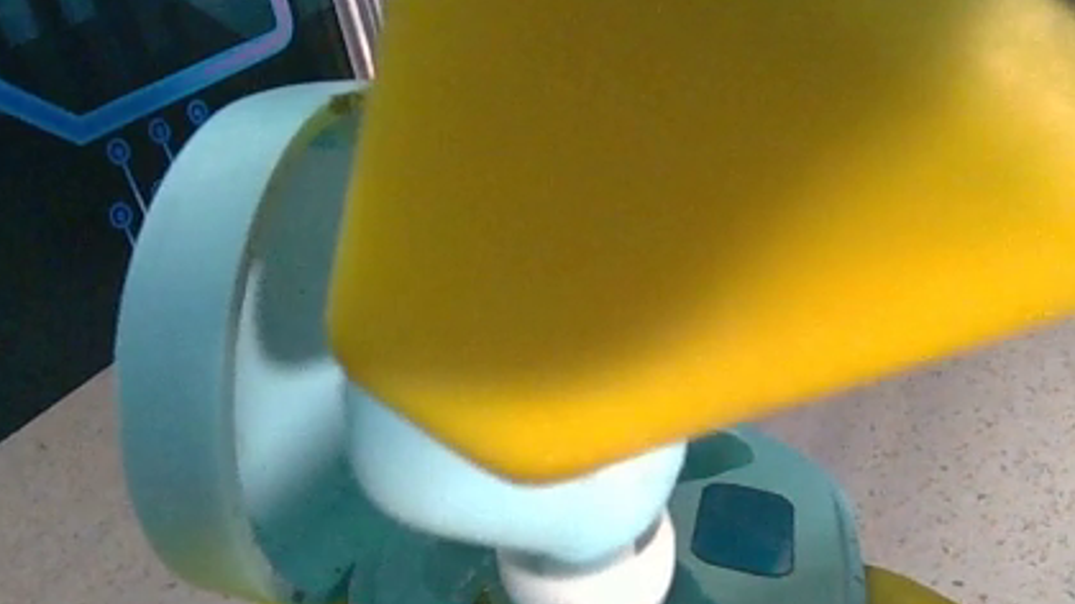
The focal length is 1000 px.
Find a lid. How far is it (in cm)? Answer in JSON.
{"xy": [231, 341], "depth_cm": 5.8}
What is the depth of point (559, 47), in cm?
3.3
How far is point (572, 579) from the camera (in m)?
0.07
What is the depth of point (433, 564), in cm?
7.5
